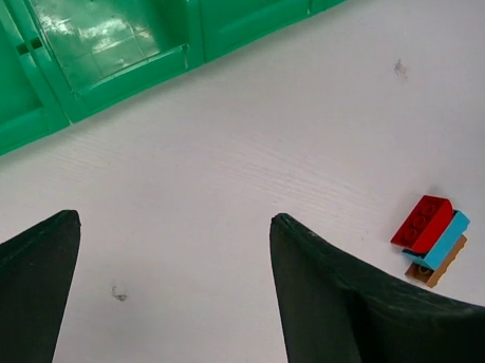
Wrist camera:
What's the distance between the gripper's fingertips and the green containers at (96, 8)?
0.265 m.

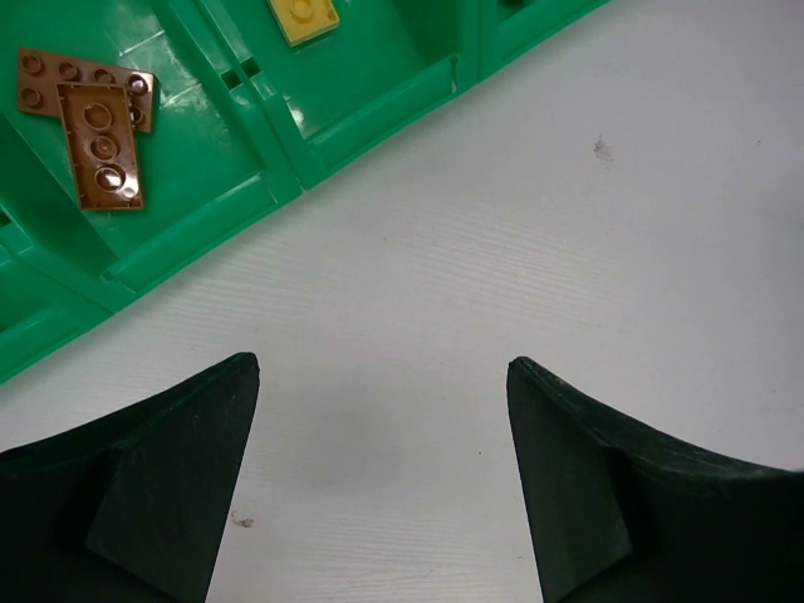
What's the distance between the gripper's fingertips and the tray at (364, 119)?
0.162 m.

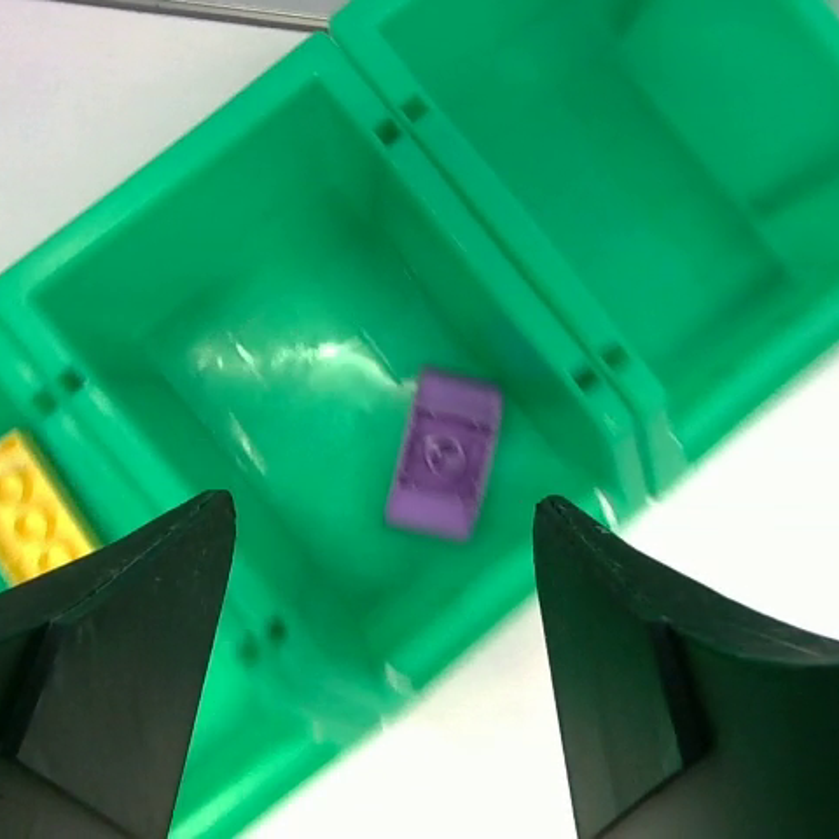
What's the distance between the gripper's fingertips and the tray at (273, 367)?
0.128 m.

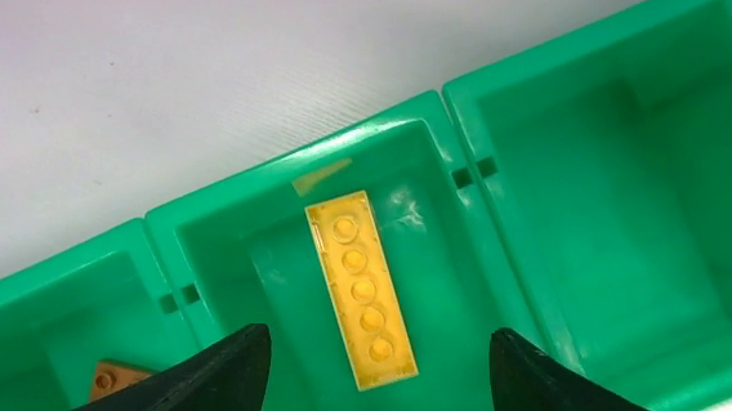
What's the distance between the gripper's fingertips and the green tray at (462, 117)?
0.088 m.

